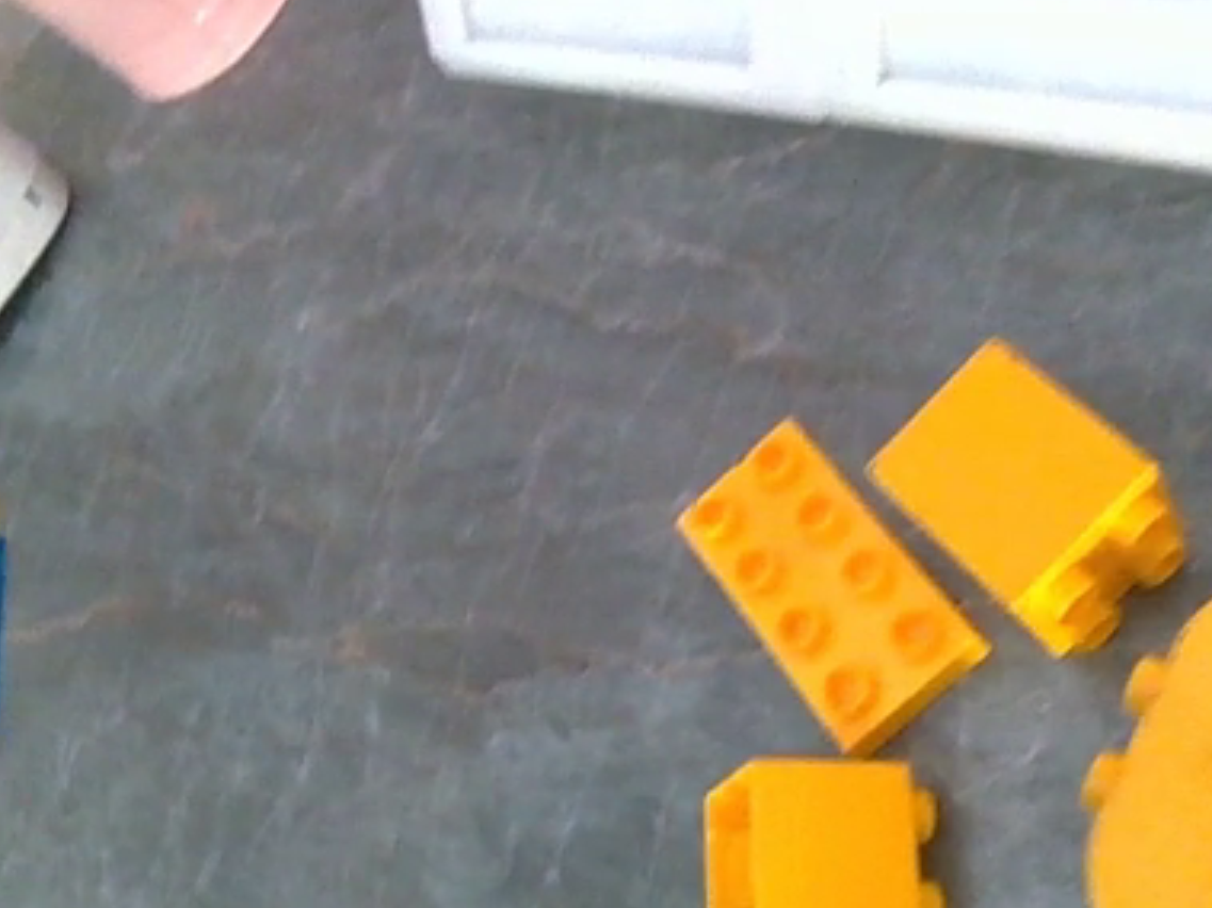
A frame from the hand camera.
Should a centred tool travel away from or towards the right side of the frame to grab the orange bricks?
A: towards
B: away from
=> A
With x increasing rightward, is the step dx from the orange bricks to the image centre positive?
A: yes
B: no
=> B
